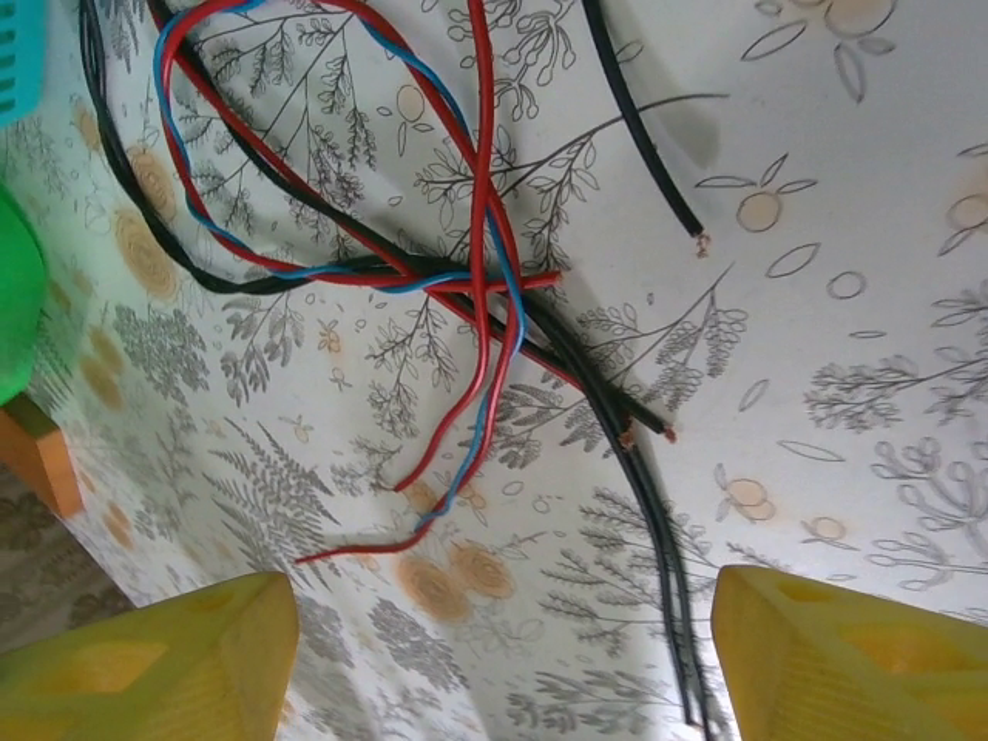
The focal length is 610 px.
> From the tips of the fingers, how far forward along the approach axis is the blue basket located at (28,68), in cm?
18.0
> If I want the fingers aimed exactly at the blue basket located at (28,68), how do I shift them without going forward, in cm? Positive means right and up.
[-17.4, 7.9]
> From fingertips to the green basket located at (22,277), what's the distance, in cm?
33.8
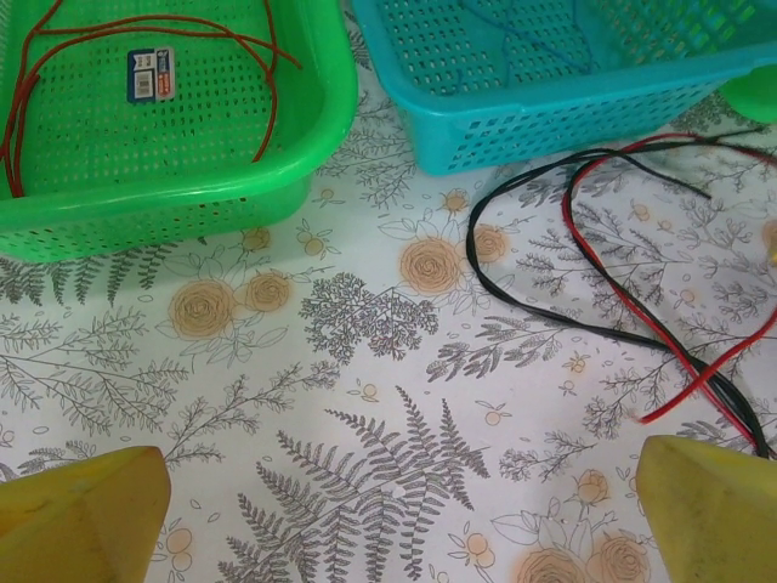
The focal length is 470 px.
> From the tips of the fingers, how far forward along the approach axis is the small label located at (149,66), in cm?
33.2
> If I want the fingers aimed exactly at the green basket located at (95,205), how do I shift them without going forward, in cm? Count right and up as positive.
[-13.5, 1.5]
> From fingertips to the blue basket located at (529,60), what's the distance, in cm?
39.2
